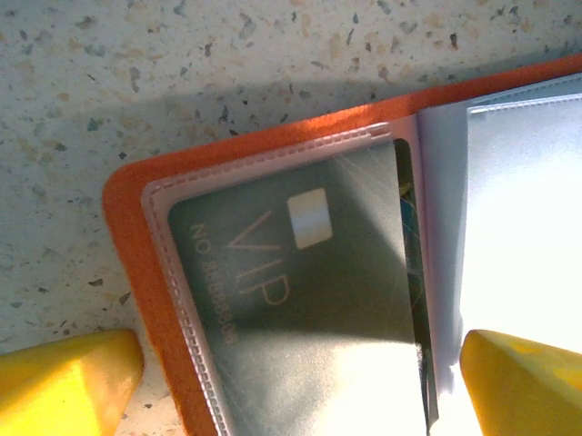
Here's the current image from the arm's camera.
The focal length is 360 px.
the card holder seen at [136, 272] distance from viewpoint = 66 millimetres
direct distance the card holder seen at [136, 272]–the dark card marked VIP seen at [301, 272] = 33 millimetres
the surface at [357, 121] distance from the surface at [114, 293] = 71 millimetres
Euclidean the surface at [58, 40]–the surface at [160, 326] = 63 millimetres
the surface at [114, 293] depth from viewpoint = 88 millimetres
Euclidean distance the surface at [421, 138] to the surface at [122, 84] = 68 millimetres
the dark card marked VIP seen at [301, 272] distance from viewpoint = 76 millimetres
